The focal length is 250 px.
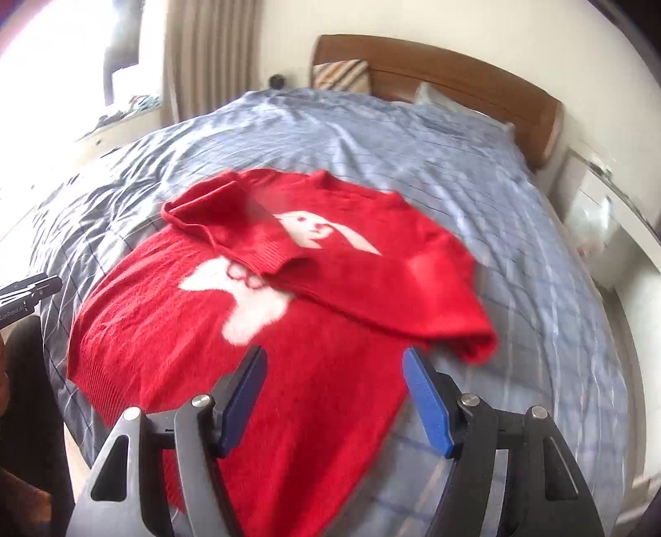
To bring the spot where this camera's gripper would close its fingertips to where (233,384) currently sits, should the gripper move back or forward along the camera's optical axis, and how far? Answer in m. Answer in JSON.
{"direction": "back", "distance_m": 0.047}

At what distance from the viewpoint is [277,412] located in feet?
0.50

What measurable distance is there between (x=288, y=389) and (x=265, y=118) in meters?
0.92

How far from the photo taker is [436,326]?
0.669 ft

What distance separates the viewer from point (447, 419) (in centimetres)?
6.5

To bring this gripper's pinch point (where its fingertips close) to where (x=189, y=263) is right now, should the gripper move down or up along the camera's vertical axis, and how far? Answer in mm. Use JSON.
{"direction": "up", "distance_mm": 58}

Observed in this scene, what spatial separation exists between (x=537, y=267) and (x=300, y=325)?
1.260 ft

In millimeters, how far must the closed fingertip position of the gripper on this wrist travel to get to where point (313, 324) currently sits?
79

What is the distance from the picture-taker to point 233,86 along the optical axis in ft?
5.30

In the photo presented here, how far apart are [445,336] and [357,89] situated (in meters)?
1.75

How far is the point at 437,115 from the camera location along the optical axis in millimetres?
1041

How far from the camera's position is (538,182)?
1227 millimetres

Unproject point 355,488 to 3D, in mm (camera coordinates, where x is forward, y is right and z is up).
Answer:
(128, 14, -134)

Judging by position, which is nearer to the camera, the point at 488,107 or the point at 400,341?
the point at 400,341

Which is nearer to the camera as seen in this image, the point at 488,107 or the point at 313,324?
the point at 313,324

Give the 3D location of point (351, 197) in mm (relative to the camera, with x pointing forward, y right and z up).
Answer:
(379, 28, 134)

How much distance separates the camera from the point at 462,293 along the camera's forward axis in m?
0.22

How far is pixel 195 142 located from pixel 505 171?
1022 mm

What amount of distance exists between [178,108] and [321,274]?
2.06m

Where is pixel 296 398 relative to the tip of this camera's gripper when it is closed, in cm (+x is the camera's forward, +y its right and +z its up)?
(3.1, -2.7, -4.1)

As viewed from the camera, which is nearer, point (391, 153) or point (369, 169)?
point (369, 169)

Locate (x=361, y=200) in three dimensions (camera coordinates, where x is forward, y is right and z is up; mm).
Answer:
(372, 42, 127)

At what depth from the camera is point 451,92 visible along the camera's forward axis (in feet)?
3.63

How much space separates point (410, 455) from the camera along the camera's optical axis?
0.475 feet

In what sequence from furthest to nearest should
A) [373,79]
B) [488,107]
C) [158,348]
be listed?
[373,79], [488,107], [158,348]

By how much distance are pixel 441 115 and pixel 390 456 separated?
1449 millimetres

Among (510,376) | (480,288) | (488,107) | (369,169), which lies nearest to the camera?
(510,376)
